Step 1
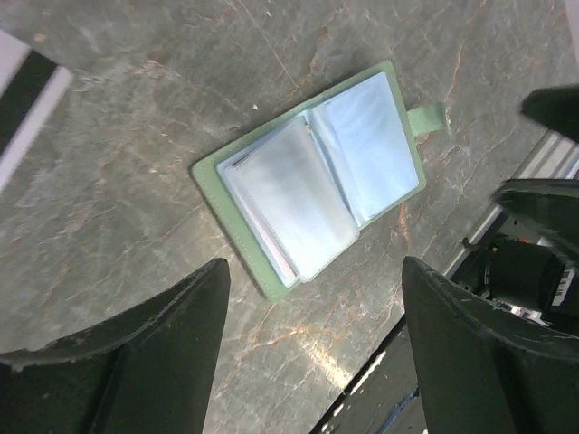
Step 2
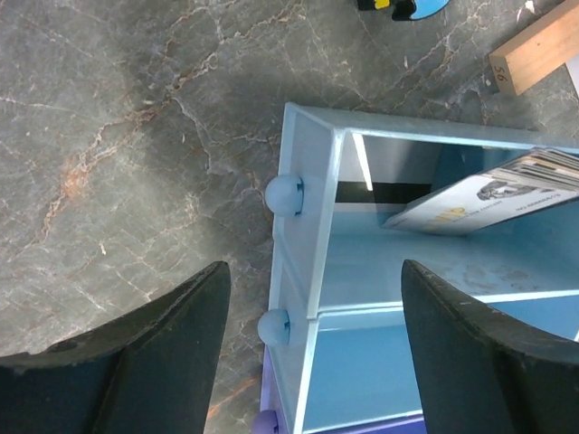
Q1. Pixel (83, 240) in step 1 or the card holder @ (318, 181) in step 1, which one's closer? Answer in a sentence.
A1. Between the card holder @ (318, 181) in step 1 and pixel (83, 240) in step 1, the lens is nearest to pixel (83, 240) in step 1.

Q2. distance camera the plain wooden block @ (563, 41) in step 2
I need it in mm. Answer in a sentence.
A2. The image puts the plain wooden block @ (563, 41) in step 2 at a depth of 194mm.

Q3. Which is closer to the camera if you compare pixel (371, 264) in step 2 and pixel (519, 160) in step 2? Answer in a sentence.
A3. Between pixel (519, 160) in step 2 and pixel (371, 264) in step 2, the nearer to the camera turns out to be pixel (519, 160) in step 2.

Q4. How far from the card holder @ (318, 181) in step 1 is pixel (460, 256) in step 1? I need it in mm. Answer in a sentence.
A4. The straight-line distance between pixel (460, 256) in step 1 and the card holder @ (318, 181) in step 1 is 195mm.

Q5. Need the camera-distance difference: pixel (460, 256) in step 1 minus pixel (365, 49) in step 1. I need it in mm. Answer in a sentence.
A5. The range offset of pixel (460, 256) in step 1 beyond pixel (365, 49) in step 1 is 90mm.

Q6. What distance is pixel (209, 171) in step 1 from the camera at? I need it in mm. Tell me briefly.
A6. The depth at pixel (209, 171) in step 1 is 229mm.

